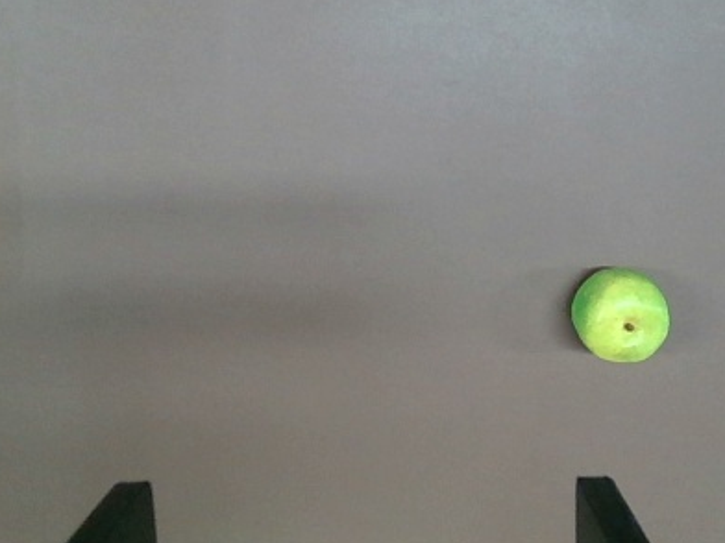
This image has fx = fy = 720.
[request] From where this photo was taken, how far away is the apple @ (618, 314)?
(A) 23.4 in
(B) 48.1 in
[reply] (A) 23.4 in
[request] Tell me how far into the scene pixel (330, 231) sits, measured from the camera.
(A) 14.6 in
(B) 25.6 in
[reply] (B) 25.6 in
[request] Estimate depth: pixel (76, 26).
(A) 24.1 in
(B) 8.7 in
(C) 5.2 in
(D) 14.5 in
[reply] (A) 24.1 in
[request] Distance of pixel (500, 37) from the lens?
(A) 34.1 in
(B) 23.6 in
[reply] (B) 23.6 in
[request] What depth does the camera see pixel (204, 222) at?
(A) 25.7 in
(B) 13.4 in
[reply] (A) 25.7 in
